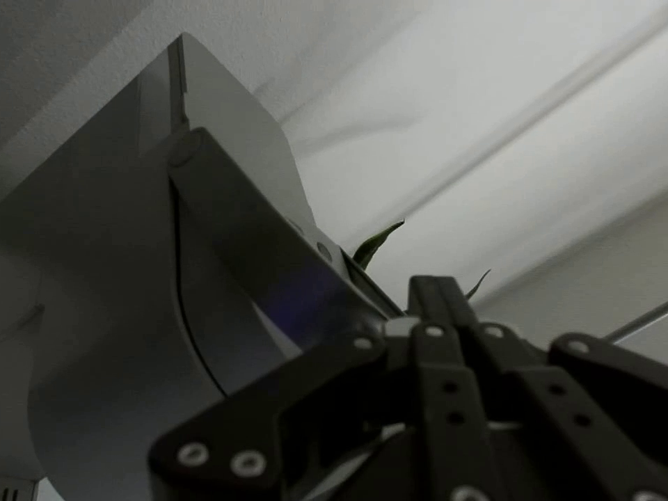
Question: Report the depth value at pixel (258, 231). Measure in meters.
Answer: 0.194 meters

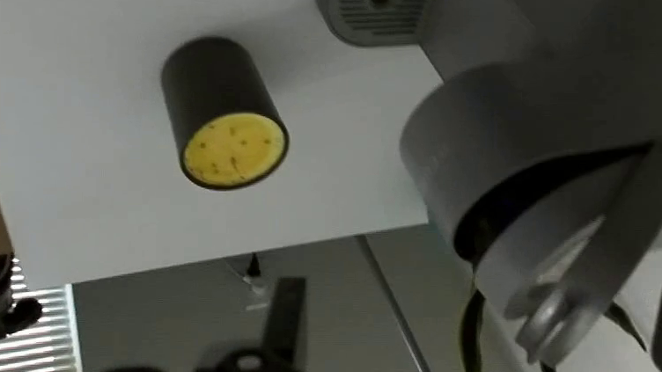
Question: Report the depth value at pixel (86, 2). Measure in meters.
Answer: 0.491 meters

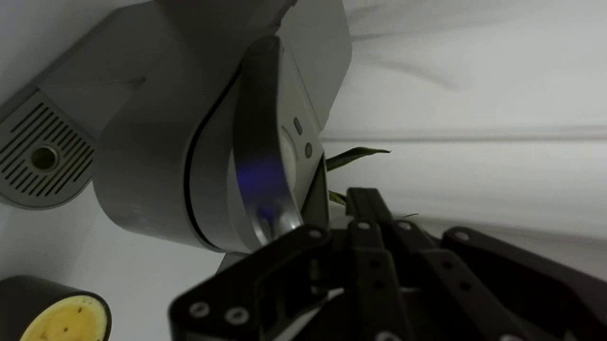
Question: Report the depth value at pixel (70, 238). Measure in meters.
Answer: 0.390 meters

